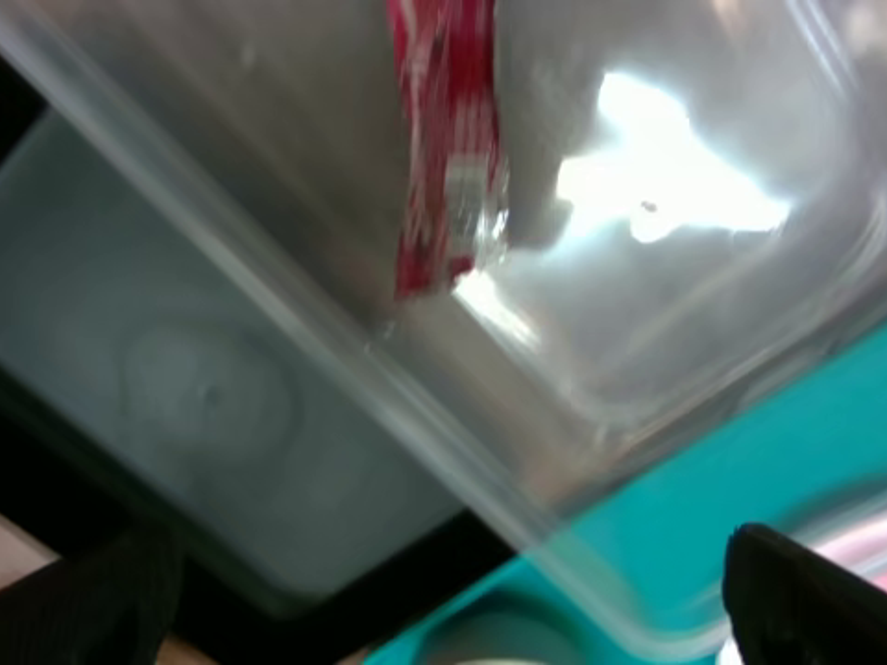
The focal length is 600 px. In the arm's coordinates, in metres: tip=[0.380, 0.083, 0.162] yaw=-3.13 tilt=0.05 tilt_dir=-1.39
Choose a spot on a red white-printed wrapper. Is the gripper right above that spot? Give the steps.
Red white-printed wrapper: at (442, 28)
Going straight down, the gripper lands at: (455, 281)
Gap right in the image ~ -0.005 m
Gap up in the image ~ 0.081 m
Image right, in the arm's axes = (cos(yaw), sin(yaw)) = (cos(-3.13), sin(-3.13)) = (-1.000, -0.012)
Image up, in the arm's axes = (-sin(yaw), cos(yaw)) = (0.012, -1.000)
Move = gap right * image right + gap up * image up = -0.005 * (-1.000, -0.012) + 0.081 * (0.012, -1.000) = (0.006, -0.081) m
Target = tip + move = (0.380, 0.083) + (0.006, -0.081) = (0.386, 0.002) m
Distance to move = sqrt(0.006**2 + (-0.081)**2) = 0.081 m
Lined up (within 0.02 m)? 0.081 >= 0.02, so no
